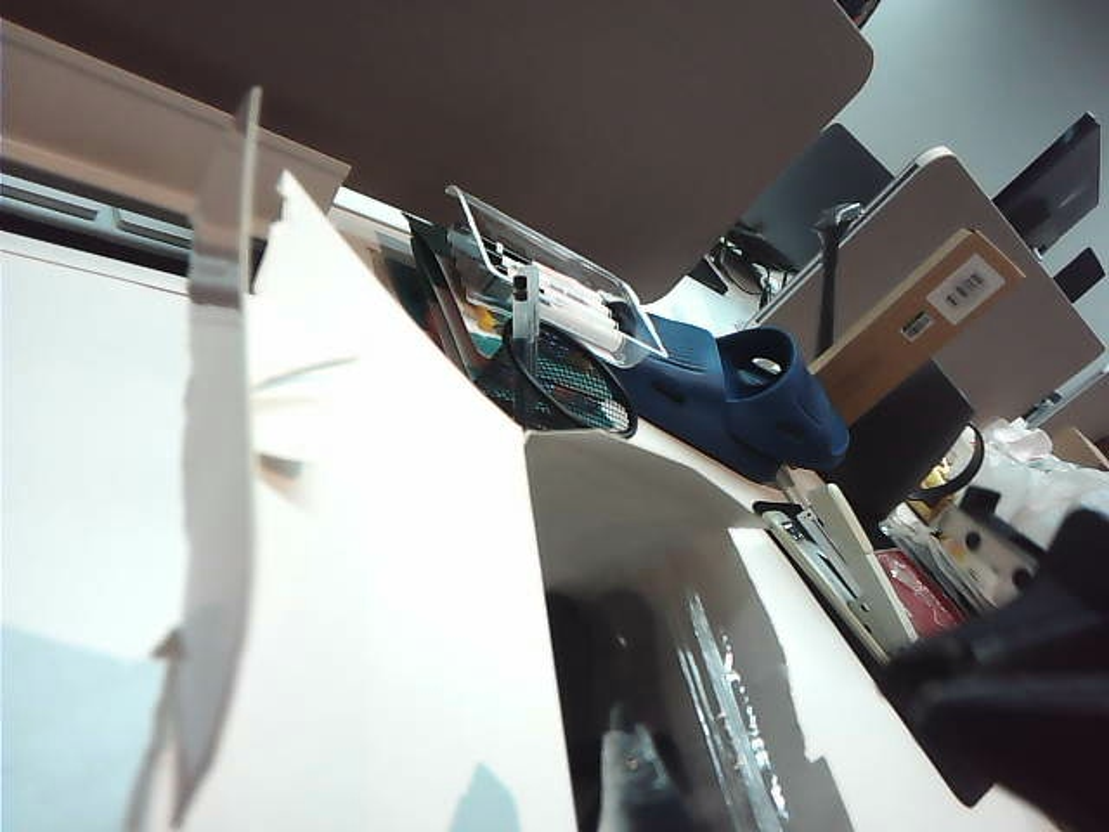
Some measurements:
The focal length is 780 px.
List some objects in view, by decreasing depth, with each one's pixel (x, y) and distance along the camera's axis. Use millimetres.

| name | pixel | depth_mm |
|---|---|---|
| black monitor | [1085, 269] | 1448 |
| black monitor | [1059, 188] | 1425 |
| black monitor | [836, 167] | 1306 |
| clear acrylic holder | [586, 300] | 598 |
| black mesh basket | [570, 387] | 547 |

